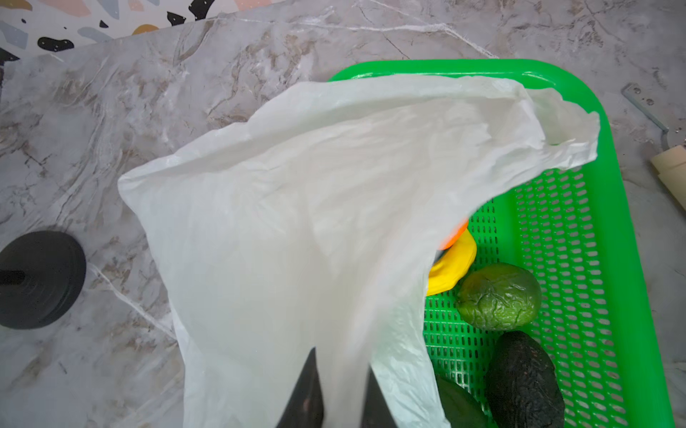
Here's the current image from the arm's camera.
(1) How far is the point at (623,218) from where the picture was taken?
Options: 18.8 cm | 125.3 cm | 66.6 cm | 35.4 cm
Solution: 18.8 cm
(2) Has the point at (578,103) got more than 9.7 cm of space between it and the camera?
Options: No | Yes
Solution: Yes
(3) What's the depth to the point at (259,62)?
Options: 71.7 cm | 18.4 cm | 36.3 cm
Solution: 36.3 cm
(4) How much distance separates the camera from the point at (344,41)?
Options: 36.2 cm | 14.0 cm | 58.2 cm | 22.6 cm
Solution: 36.2 cm
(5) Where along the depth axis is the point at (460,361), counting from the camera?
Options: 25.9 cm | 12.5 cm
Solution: 25.9 cm
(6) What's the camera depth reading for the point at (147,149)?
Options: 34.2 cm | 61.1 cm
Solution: 34.2 cm
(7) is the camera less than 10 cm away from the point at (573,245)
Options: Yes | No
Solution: No
